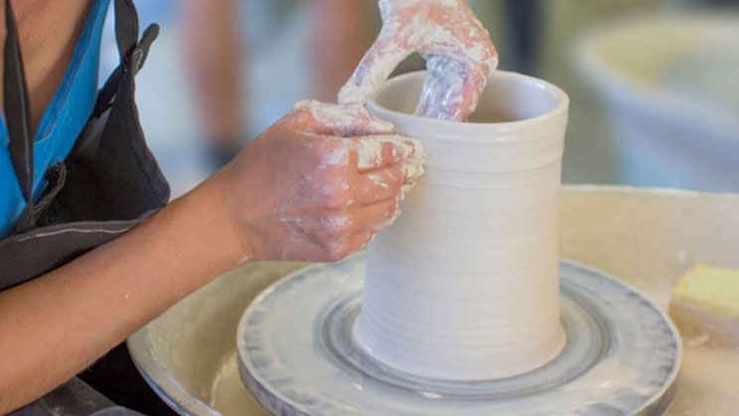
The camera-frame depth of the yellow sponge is 111 cm.
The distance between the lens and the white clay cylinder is 100 cm.
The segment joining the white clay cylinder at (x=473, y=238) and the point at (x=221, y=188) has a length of 16 cm.
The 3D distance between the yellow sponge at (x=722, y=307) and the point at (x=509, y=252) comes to 19 cm.
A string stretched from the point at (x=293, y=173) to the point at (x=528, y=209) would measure 15 cm.
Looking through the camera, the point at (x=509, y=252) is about 101 cm away.
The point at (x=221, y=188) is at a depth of 98 cm.
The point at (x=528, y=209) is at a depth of 100 cm.
